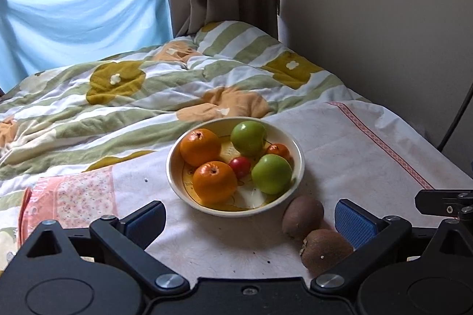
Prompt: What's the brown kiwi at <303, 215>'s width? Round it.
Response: 5 centimeters

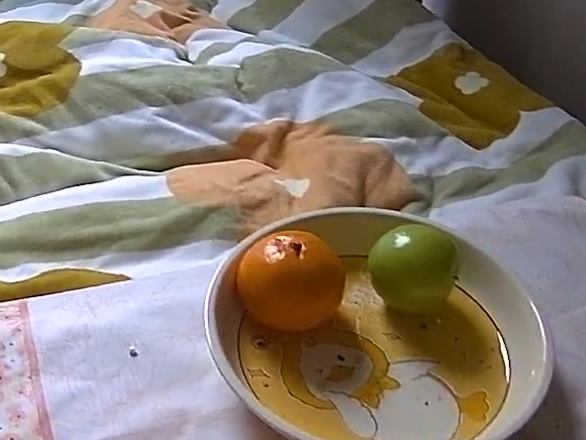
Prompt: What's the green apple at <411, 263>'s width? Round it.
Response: 5 centimeters

